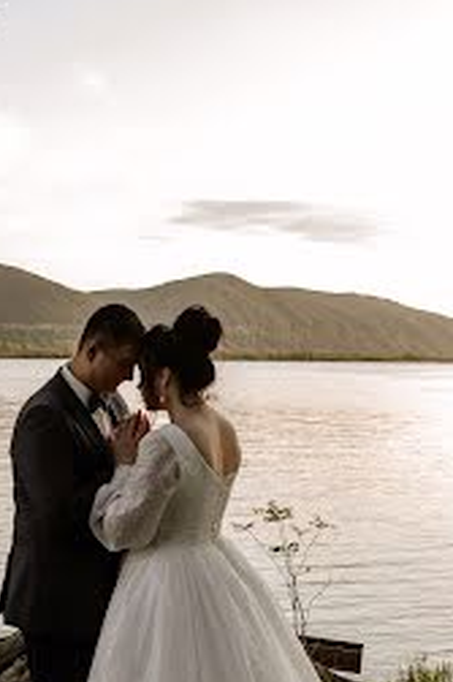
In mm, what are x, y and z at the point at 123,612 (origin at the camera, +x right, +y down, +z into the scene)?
(-485, 1272, 4835)

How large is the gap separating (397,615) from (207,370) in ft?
50.5

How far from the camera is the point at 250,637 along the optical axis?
15.7ft

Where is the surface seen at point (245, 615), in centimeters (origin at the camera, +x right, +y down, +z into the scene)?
(9, 129, 484)

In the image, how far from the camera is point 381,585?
71.7ft

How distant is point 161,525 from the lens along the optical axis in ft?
16.0

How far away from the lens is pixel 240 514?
103ft

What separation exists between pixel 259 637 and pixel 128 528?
805mm

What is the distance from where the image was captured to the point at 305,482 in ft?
136

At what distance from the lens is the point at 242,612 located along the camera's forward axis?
4836 mm

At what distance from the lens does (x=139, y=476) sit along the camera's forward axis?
4.75 meters

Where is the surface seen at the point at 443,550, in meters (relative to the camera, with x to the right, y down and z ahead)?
(5.56, 5.34, 26.31)

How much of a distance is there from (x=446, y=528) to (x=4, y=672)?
2231 cm

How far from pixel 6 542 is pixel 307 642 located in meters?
16.1

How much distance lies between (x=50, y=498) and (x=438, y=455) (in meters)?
52.2

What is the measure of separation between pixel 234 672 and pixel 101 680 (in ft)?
2.08

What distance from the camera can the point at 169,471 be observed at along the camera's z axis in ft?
15.5

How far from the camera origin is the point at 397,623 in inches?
721
